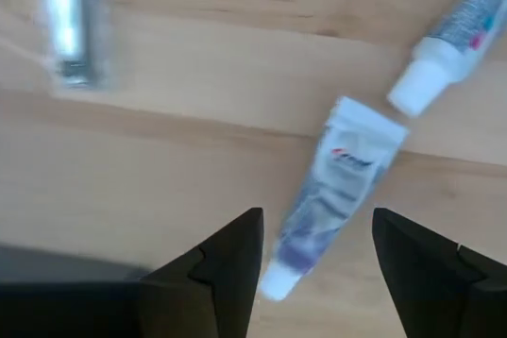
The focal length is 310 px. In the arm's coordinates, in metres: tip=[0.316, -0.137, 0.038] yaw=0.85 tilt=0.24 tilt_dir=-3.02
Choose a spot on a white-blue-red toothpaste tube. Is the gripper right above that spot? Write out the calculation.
White-blue-red toothpaste tube: at (327, 191)
Spot straight below the gripper: (326, 202)
Error right in the picture ≈ 0.001 m
Error up in the picture ≈ 0.005 m
Picture right, in the arm's axes = (cos(yaw), sin(yaw)) = (cos(0.85), sin(0.85)) = (0.660, 0.751)
Picture up, in the arm's axes = (-sin(yaw), cos(yaw)) = (-0.751, 0.660)
Move = error right * picture right + error up * picture up = 0.001 * (0.660, 0.751) + 0.005 * (-0.751, 0.660) = (-0.003, 0.004) m
Target = tip + move = (0.316, -0.137) + (-0.003, 0.004) = (0.313, -0.133) m
Distance to move = sqrt((-0.003)^2 + 0.004^2) = 0.005 m
Lined up (within 0.02 m)? 0.005 < 0.02, so yes
